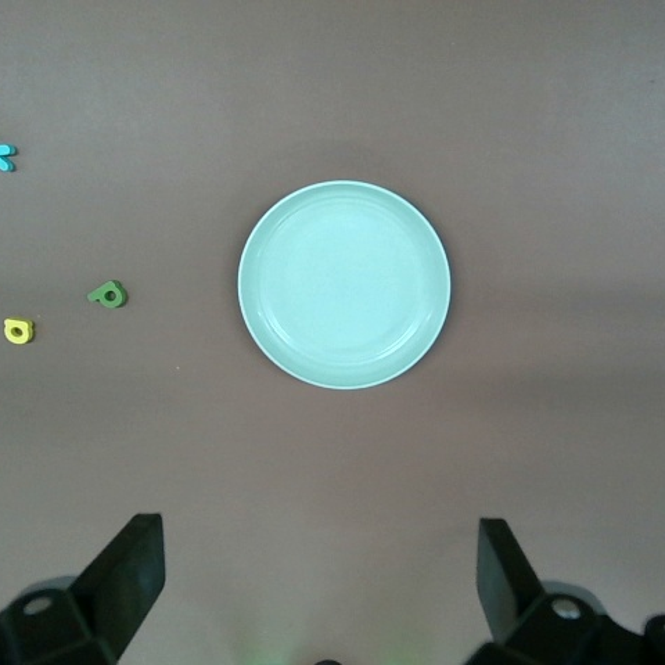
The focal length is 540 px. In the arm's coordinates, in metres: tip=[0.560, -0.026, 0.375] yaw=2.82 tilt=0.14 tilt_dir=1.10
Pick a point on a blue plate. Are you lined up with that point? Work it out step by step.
Blue plate: at (344, 277)
Going straight down, the gripper lands at: (353, 299)
Gap right in the image ≈ -0.009 m
Gap up in the image ≈ 0.021 m
Image right, in the arm's axes = (cos(yaw), sin(yaw)) = (cos(2.82), sin(2.82)) = (-0.949, 0.316)
Image up, in the arm's axes = (-sin(yaw), cos(yaw)) = (-0.316, -0.949)
Move = gap right × image right + gap up × image up = -0.009 × (-0.949, 0.316) + 0.021 × (-0.316, -0.949) = (0.002, -0.023) m
Target = tip + move = (0.560, -0.026) + (0.002, -0.023) = (0.562, -0.049) m
Length of the move = √(0.002² + (-0.023)²) = 0.023 m
Lined up (within 0.02 m)? 0.023 ≥ 0.02, so no
